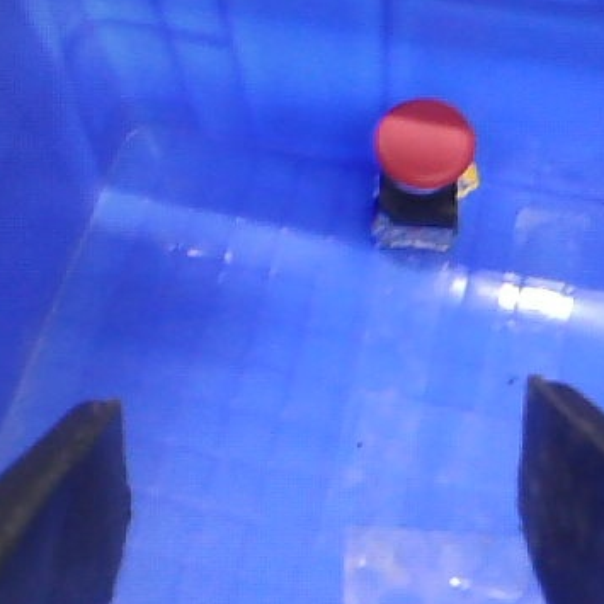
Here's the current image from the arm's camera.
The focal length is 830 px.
Input: How far are the fingers' ends from the red button (m)? Round it.
Output: 0.20 metres.
Input: Please report the distance between the fingertips and the crate at (70,170). Use m. Round it.
Output: 0.27 metres.
